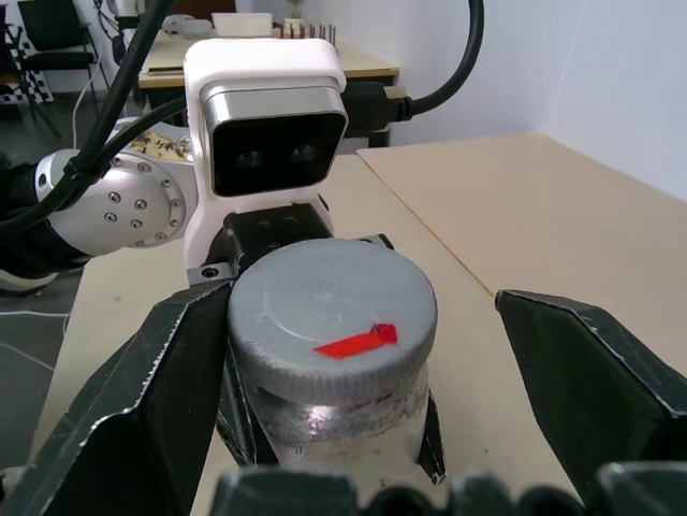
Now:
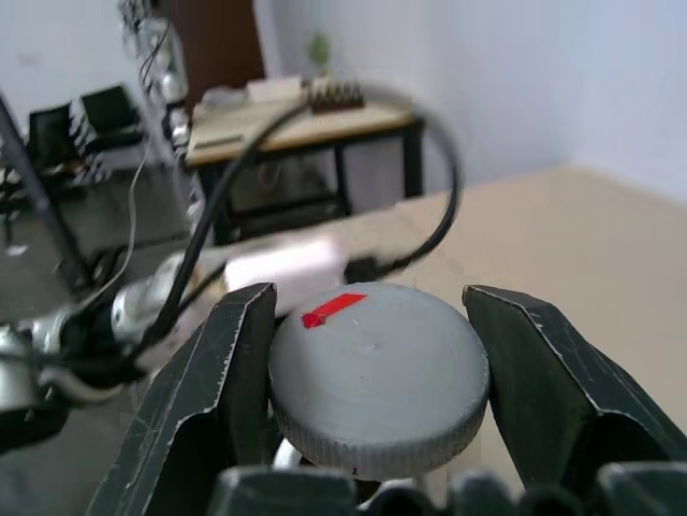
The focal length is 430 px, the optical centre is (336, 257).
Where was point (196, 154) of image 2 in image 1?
[150, 78]
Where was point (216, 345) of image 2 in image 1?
on the gripper
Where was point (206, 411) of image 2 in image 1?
on the gripper
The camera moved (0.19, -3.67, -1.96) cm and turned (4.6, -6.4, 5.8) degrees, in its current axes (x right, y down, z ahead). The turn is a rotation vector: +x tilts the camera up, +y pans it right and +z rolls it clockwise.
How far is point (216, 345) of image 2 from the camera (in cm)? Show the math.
Match in image 1: it moves with the camera, so can't triangulate
Depth ~ 7.0 cm
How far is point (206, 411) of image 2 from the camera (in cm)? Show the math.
Match in image 1: it moves with the camera, so can't triangulate
Depth ~ 5.9 cm
